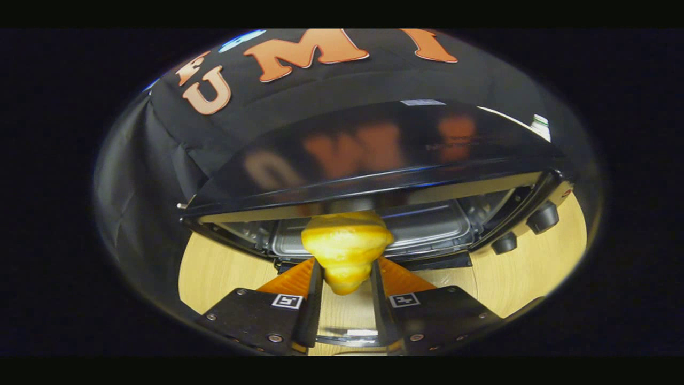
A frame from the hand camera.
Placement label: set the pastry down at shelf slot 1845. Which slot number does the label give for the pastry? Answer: Slot 1845
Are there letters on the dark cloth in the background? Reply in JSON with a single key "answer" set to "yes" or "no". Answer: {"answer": "yes"}
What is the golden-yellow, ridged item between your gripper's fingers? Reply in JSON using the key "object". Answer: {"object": "croissant"}
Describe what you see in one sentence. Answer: A gripper holds a golden croissant in front of a toaster oven on a light wooden table, with large orange letters on a dark cloth behind it.
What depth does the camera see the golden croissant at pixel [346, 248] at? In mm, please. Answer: 123 mm
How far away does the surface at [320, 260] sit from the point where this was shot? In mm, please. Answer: 129 mm
